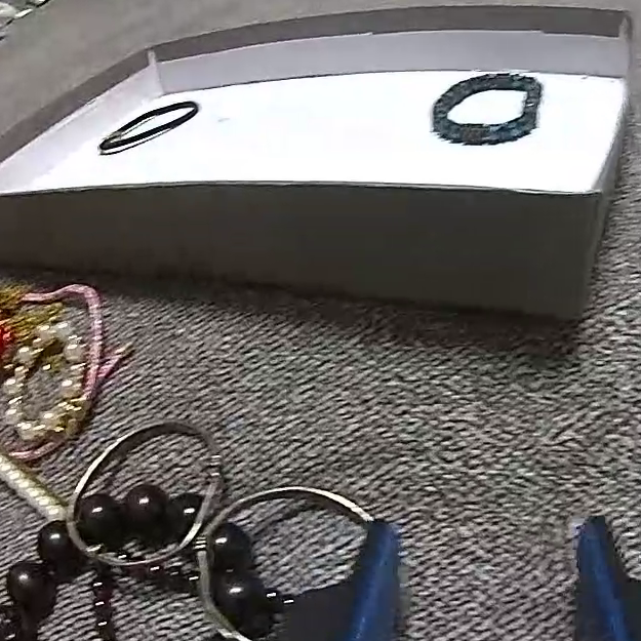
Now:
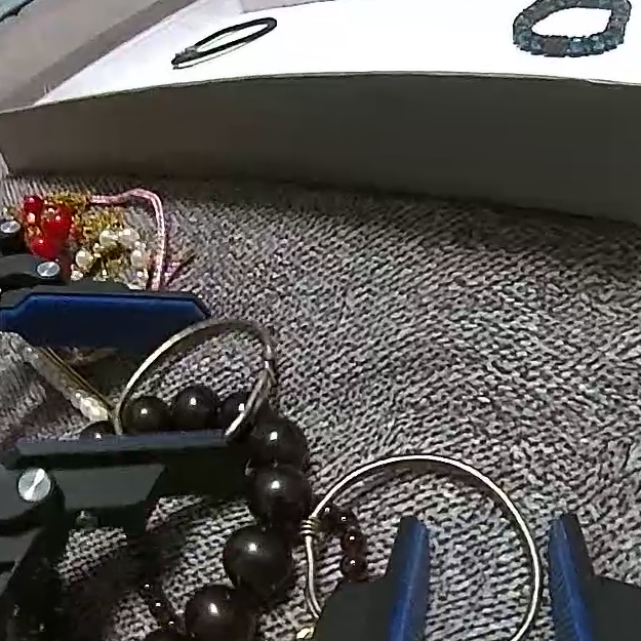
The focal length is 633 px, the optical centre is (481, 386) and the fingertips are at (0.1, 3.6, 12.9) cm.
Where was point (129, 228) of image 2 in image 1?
[66, 322]
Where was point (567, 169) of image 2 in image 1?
[496, 272]
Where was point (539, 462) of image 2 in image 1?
[487, 538]
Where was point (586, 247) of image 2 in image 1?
[515, 340]
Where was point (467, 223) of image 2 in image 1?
[403, 320]
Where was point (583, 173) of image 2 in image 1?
[510, 275]
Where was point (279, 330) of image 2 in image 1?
[227, 426]
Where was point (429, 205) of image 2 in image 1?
[365, 304]
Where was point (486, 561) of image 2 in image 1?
[445, 634]
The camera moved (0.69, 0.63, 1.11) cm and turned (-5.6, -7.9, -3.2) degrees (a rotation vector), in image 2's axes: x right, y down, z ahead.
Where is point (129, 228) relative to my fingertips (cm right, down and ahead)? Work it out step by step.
In image 1: (66, 322)
Lens distortion: too large to triangulate
Depth: about 17.2 cm
Right of the camera: about -11.1 cm
Down from the camera: about -5.0 cm
From the fingertips = (right, down, depth) - fingertips = (-11.1, -5.0, 17.2) - (0.1, 3.6, 12.9) = (-11.2, -8.6, 4.3) cm
Would closing now pinch that exact spot? no
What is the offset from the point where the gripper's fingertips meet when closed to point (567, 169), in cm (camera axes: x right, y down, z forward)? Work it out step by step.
In image 1: (496, 272)
Lens distortion: too large to triangulate
Depth: about 13.2 cm
Right of the camera: about 1.9 cm
Down from the camera: about -4.7 cm
From the fingertips = (right, down, depth) - fingertips = (1.9, -4.7, 13.2) - (0.1, 3.6, 12.9) = (1.8, -8.3, 0.3) cm
Would closing now pinch that exact spot? no
